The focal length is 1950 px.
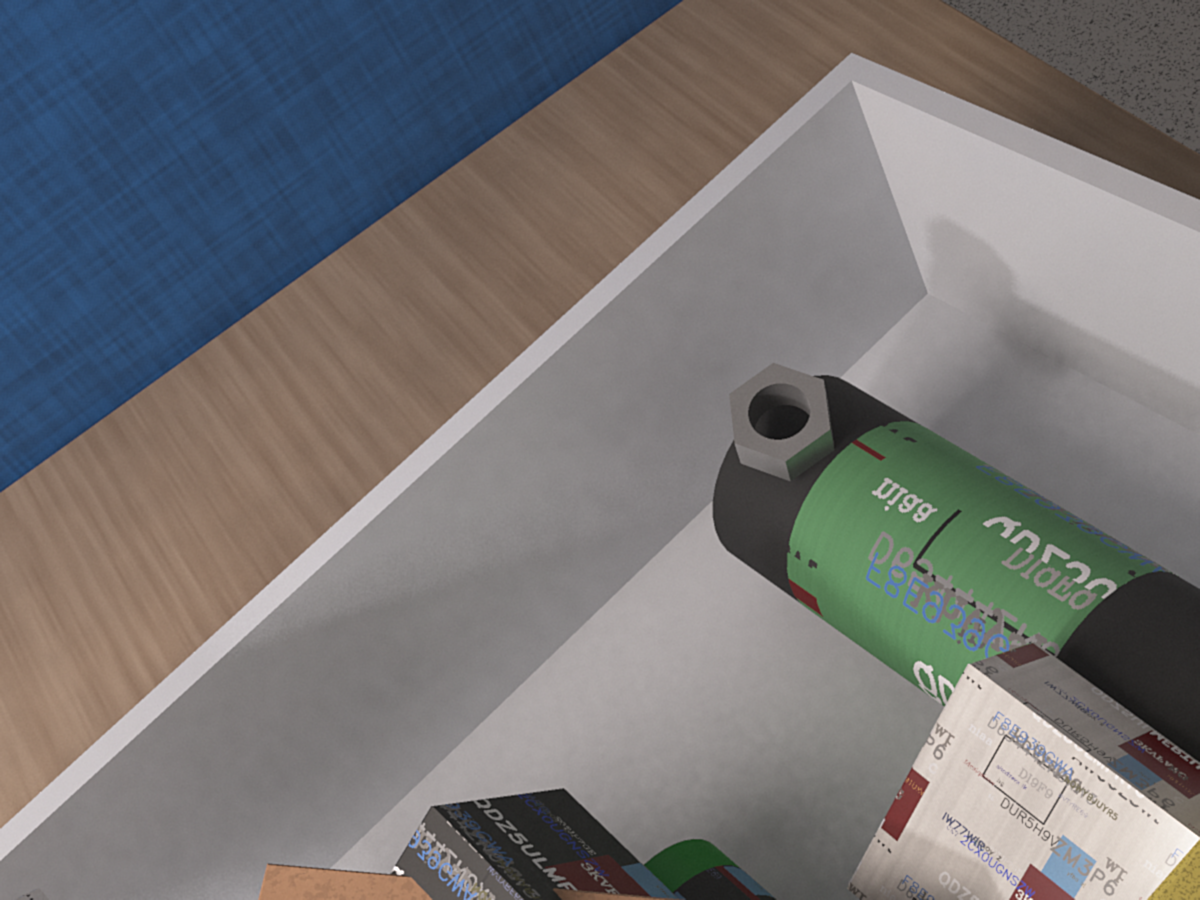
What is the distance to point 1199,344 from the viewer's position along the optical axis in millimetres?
658

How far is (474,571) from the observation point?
704mm

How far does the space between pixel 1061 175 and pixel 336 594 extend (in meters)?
0.28

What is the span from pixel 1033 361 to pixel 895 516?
0.489ft

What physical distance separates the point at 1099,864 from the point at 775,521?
184 millimetres

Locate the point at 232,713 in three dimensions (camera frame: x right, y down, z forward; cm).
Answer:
(-12.5, 8.9, 66.2)

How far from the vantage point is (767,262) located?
729 mm

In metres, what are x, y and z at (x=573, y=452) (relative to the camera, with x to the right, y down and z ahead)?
(-0.010, 0.001, 0.709)

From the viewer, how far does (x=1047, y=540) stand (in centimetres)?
61.1

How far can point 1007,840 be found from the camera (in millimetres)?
541

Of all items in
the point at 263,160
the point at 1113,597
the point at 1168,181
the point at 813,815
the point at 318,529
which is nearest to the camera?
the point at 1113,597

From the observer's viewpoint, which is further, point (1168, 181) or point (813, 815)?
point (1168, 181)

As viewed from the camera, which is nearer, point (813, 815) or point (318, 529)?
point (813, 815)

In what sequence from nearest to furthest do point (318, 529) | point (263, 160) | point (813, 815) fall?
point (813, 815)
point (318, 529)
point (263, 160)

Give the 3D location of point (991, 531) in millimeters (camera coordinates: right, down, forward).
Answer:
(124, 26, 618)

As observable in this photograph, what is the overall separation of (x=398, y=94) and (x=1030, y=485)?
387 mm

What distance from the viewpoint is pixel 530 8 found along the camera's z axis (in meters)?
0.95

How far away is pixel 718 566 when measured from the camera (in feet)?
2.45

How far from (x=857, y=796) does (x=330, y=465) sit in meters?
0.31

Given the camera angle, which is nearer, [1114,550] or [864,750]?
[1114,550]

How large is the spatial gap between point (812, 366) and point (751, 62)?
225 millimetres

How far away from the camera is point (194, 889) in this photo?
0.69 meters

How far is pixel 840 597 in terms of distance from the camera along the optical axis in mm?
650
